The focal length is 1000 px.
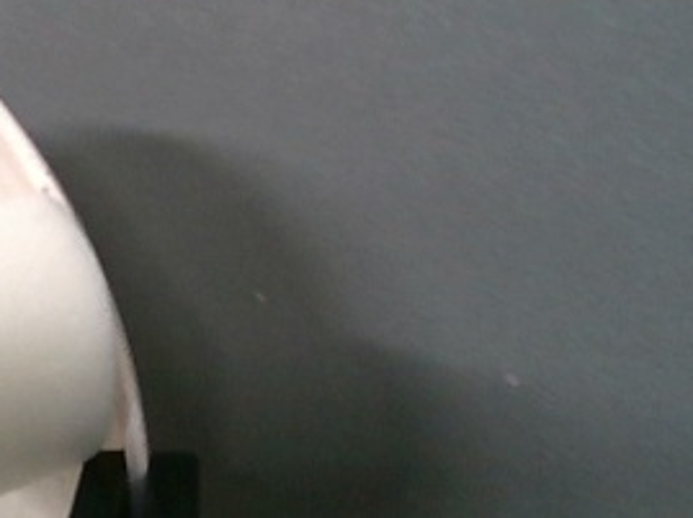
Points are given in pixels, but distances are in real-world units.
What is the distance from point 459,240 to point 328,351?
3.2 centimetres

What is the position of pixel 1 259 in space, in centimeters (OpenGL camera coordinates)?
(-4.8, 0.0, -13.5)

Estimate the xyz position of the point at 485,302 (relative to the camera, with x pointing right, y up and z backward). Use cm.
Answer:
(2.2, -0.7, -17.1)

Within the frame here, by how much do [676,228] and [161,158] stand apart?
0.10 m

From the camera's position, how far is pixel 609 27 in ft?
0.53

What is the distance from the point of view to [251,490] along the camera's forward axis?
0.19 metres

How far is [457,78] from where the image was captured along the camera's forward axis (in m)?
0.17

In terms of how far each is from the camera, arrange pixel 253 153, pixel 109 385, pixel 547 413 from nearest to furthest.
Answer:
pixel 109 385, pixel 547 413, pixel 253 153

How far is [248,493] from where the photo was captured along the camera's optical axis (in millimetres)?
194

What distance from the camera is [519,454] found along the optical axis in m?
0.17

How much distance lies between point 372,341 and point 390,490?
0.085 feet

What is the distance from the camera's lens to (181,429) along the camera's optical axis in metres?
0.20

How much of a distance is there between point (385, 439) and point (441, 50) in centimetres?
6.8

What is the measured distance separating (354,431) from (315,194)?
0.142ft

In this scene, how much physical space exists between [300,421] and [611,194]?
0.07m

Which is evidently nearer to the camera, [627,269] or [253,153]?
[627,269]

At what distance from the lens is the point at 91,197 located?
0.21 m

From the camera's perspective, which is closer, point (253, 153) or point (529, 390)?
point (529, 390)

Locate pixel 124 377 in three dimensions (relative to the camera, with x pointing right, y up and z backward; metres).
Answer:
(-0.033, -0.018, -0.148)

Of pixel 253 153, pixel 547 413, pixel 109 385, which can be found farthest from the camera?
pixel 253 153

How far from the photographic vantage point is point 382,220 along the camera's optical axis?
0.18 m

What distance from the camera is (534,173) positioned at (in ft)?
0.55
